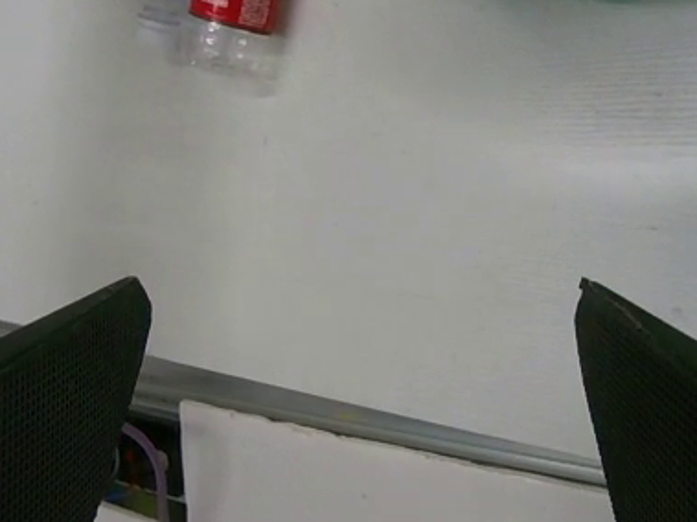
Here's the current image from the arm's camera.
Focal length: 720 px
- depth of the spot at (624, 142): 43 centimeters
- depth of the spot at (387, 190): 52 centimeters
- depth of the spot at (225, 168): 60 centimeters
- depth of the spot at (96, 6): 66 centimeters
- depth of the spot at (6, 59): 74 centimeters
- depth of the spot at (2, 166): 77 centimeters
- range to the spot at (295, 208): 57 centimeters
